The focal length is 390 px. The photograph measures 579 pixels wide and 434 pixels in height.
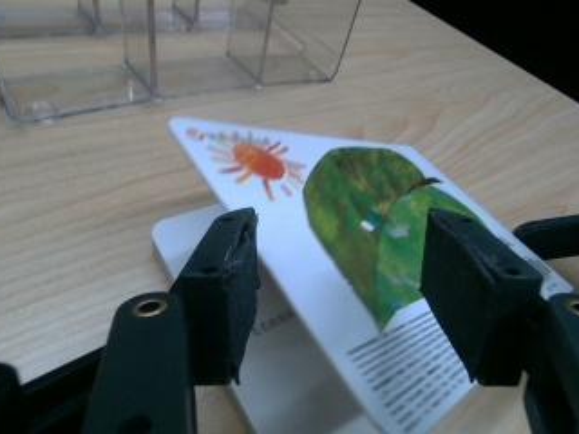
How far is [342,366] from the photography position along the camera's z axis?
0.094 metres

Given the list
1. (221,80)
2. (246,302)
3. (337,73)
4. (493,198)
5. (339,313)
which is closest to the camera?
(246,302)

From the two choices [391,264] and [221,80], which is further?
[221,80]

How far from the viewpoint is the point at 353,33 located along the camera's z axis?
1.422ft

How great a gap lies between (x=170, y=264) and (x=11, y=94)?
15.1cm

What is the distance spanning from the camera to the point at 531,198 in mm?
284

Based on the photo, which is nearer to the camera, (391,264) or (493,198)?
(391,264)

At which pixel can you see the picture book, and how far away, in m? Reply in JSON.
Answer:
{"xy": [353, 235], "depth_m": 0.162}

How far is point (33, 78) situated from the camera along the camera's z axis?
24.5cm

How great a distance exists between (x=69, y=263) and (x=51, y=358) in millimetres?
42

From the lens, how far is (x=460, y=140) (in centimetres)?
31.9

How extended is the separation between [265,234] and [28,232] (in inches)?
4.38

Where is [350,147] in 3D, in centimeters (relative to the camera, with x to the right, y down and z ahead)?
(3.4, -3.8, 21.5)

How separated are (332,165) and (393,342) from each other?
0.107 m

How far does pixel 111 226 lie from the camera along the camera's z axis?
185mm

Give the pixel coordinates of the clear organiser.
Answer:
(143, 55)

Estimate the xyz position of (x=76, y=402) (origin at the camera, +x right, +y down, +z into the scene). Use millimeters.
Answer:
(-34, 30, 63)

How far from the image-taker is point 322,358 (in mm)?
155

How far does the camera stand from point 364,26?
461 mm
